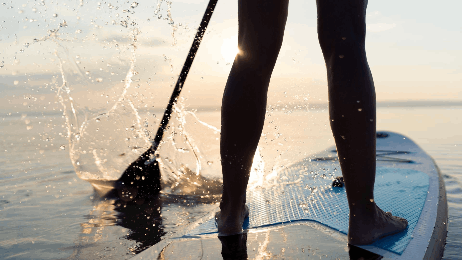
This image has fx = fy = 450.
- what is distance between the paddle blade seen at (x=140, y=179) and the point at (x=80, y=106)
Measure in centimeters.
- Around 34.0 centimetres.
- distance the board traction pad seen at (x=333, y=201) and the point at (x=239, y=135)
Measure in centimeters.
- Around 36.1 centimetres.
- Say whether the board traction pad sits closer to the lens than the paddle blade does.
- Yep.
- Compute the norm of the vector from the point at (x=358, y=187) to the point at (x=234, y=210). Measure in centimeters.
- Around 23.8 centimetres.
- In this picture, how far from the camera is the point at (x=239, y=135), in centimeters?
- Around 81.2 centimetres.
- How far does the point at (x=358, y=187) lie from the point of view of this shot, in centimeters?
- Around 77.1 centimetres.
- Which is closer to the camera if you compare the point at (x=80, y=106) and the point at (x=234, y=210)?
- The point at (x=234, y=210).
